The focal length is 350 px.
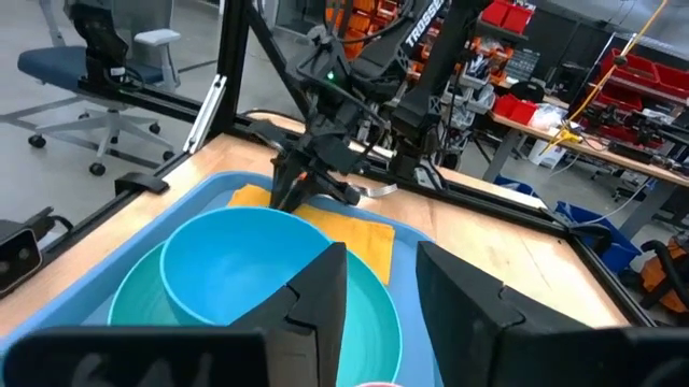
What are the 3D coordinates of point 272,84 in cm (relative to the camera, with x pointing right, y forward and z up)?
(-78.0, 368.6, 118.2)

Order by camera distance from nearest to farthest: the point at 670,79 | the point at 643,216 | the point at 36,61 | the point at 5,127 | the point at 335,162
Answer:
the point at 335,162, the point at 36,61, the point at 5,127, the point at 643,216, the point at 670,79

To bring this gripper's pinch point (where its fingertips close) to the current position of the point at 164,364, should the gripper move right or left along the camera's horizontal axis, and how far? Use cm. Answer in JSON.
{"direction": "left", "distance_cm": 2.9}

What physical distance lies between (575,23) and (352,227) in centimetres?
429.5

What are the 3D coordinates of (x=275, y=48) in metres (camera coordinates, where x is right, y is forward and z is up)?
(-0.122, 0.593, 0.251)

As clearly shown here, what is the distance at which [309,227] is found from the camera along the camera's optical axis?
0.34m

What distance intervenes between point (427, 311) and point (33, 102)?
293.4 cm

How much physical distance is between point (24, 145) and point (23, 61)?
0.45 metres

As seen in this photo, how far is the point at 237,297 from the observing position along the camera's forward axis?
32.2 cm

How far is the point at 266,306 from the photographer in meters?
0.07

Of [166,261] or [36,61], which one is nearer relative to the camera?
[166,261]

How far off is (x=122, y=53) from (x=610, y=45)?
177.56 inches

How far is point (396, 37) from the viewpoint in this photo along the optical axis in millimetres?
484

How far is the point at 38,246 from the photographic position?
1.005ft

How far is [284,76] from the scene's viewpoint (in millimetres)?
610

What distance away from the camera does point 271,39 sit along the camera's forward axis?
58.9 cm

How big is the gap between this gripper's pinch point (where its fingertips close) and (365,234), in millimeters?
383

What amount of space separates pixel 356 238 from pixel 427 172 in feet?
0.83

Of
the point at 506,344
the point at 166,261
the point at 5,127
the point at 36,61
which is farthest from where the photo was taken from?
the point at 5,127

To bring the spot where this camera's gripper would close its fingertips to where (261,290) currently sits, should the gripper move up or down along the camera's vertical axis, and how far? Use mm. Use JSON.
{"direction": "down", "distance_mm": 73}

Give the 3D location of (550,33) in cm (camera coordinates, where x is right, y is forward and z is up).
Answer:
(216.8, 366.8, 172.3)

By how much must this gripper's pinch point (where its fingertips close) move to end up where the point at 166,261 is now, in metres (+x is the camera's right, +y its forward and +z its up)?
(-0.149, 0.157, -0.032)

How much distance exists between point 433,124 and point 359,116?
20.6 centimetres

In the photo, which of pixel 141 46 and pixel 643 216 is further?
pixel 643 216

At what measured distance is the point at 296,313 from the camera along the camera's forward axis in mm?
62

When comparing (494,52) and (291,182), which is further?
(494,52)

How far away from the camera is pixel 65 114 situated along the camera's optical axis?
2.17m
